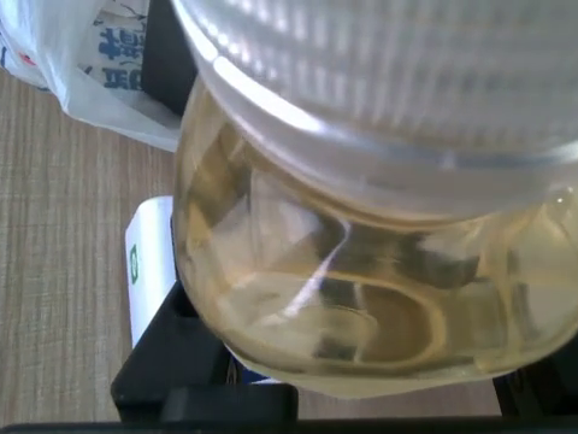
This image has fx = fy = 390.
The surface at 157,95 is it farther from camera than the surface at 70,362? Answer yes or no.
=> yes
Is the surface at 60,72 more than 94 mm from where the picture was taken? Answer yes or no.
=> yes
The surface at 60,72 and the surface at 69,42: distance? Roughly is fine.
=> roughly 17 mm
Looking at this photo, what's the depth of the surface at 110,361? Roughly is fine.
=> roughly 210 mm
